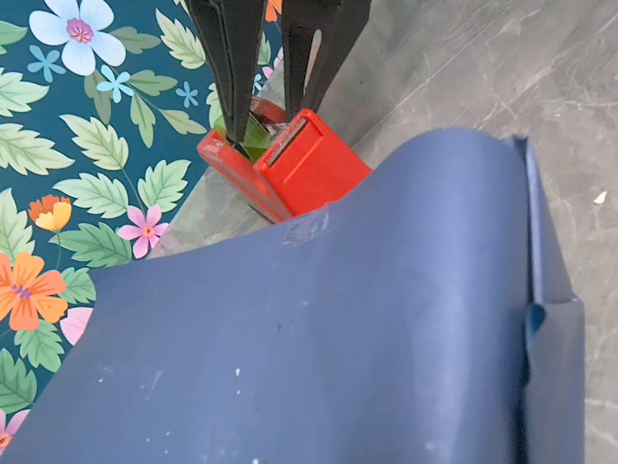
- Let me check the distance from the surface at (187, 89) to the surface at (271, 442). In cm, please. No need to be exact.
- 58 centimeters
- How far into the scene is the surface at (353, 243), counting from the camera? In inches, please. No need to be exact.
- 5 inches
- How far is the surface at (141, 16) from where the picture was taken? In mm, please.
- 602 millimeters
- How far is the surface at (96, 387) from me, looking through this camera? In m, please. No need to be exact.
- 0.19 meters
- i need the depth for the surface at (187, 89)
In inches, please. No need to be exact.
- 25 inches
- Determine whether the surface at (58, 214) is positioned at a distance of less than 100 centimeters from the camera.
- Yes
